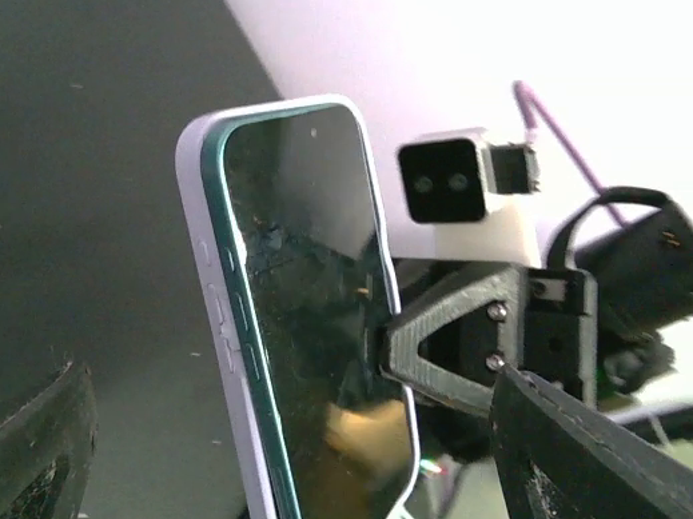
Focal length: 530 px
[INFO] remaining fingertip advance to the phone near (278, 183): 67 millimeters
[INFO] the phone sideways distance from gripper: 5 millimeters left
